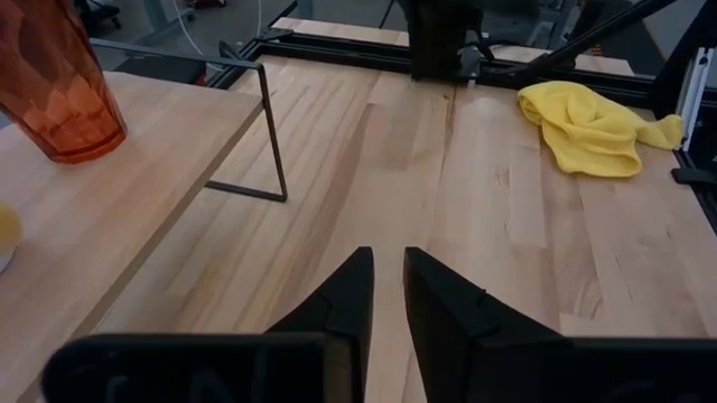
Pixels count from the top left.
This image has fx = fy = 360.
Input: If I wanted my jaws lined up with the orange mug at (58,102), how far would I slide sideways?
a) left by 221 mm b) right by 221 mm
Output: a
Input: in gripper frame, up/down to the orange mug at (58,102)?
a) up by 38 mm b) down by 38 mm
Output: a
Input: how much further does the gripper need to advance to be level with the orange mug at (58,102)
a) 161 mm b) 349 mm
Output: a
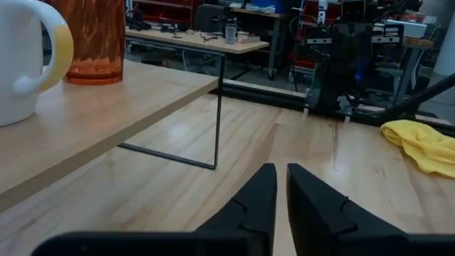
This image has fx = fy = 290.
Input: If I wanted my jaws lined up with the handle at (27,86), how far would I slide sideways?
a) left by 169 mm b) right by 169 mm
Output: a
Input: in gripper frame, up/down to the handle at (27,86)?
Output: Up by 18 mm.
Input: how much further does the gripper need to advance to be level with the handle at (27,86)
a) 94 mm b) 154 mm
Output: a
